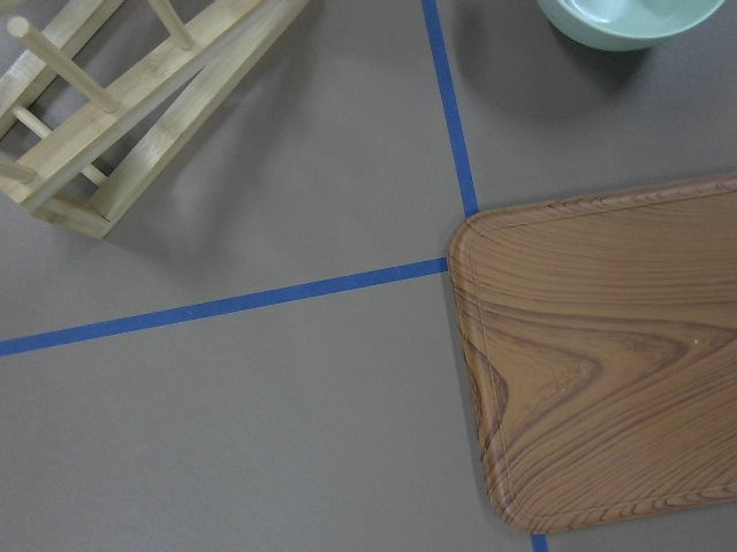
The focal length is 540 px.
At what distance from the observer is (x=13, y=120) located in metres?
0.36

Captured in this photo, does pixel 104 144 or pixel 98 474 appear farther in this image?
pixel 98 474

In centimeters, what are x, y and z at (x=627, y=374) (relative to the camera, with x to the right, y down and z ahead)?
(16.7, 6.2, 34.6)

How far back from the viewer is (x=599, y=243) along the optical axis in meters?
0.35

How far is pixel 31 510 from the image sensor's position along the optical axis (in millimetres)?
351

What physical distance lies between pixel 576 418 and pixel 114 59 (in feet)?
1.30

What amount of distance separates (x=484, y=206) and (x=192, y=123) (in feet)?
0.67

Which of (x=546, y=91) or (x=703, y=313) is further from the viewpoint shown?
(x=546, y=91)

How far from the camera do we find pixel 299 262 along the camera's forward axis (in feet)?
1.19

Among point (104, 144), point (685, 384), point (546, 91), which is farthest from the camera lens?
point (546, 91)

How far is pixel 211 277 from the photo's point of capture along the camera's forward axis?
36.2 cm

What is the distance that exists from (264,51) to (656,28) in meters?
0.27

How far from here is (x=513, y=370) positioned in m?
0.35

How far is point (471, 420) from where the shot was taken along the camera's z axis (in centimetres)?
35.6

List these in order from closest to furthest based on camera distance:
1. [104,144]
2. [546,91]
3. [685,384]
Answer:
[104,144], [685,384], [546,91]

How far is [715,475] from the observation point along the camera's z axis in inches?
13.49

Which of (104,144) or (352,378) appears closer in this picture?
(104,144)

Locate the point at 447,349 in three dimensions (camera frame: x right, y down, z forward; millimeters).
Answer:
(52, 47, 359)

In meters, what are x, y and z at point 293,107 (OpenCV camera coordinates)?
(-0.053, -0.119, 0.372)

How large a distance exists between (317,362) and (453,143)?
6.97 inches

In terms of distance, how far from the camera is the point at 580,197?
14.08 inches

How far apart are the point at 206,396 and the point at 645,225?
1.020 feet

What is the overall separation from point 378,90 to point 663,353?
259 millimetres
